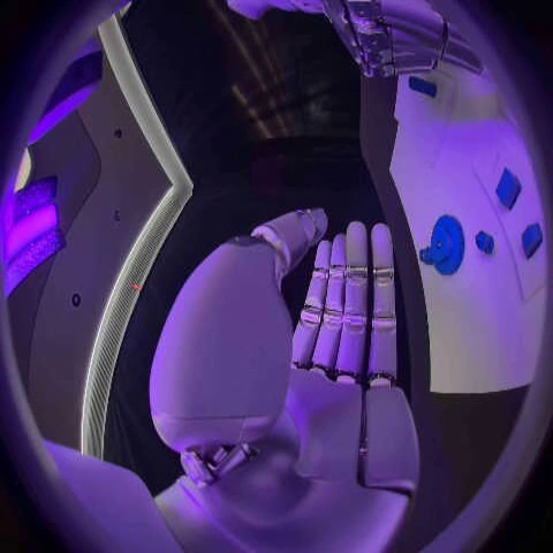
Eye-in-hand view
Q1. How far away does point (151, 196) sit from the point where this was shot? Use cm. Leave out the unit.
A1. 105.0

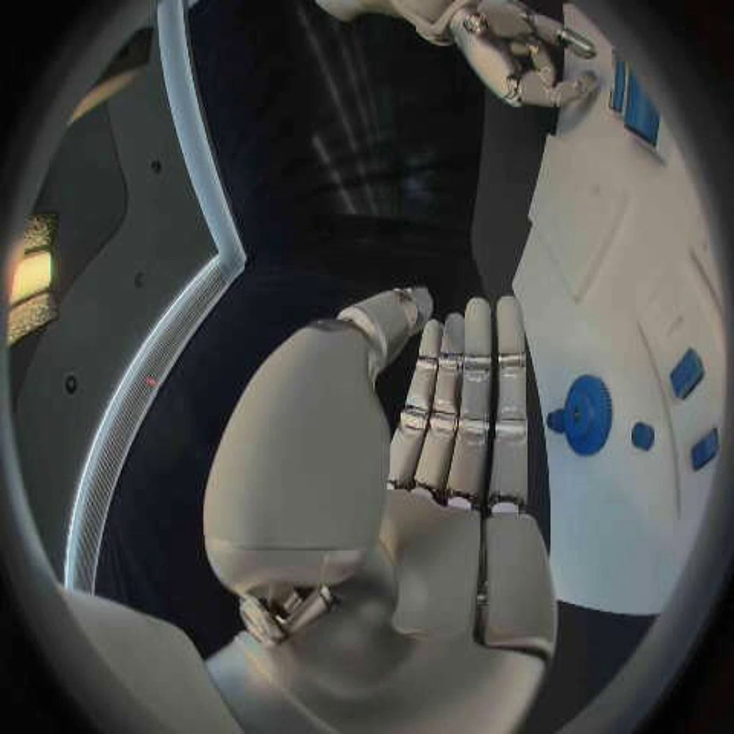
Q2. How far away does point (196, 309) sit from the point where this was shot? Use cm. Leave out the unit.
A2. 107.0

